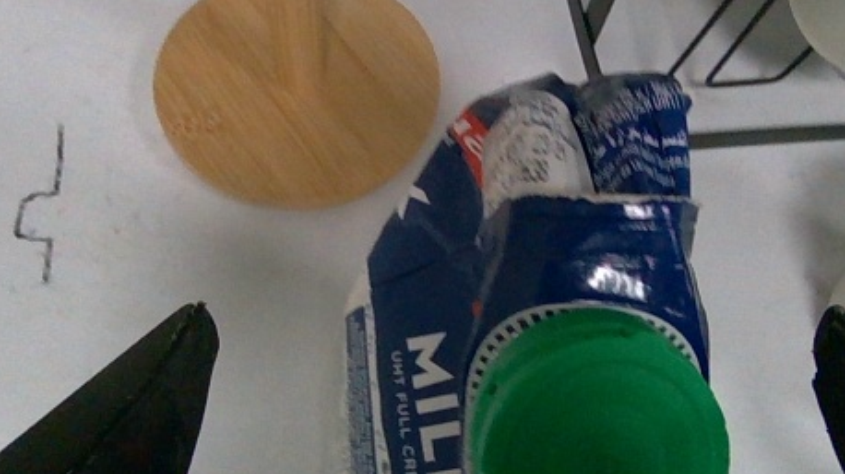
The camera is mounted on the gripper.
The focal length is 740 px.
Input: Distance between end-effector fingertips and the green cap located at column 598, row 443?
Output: 1.0 inches
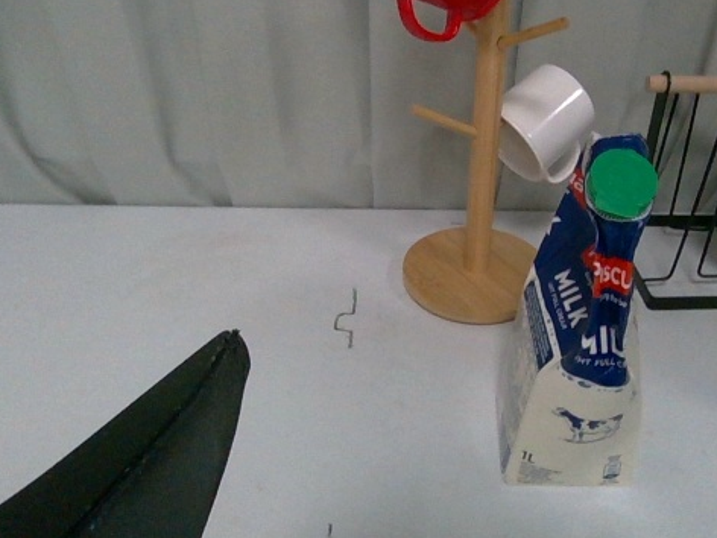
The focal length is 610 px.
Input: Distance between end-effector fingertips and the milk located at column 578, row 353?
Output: 7.8 inches
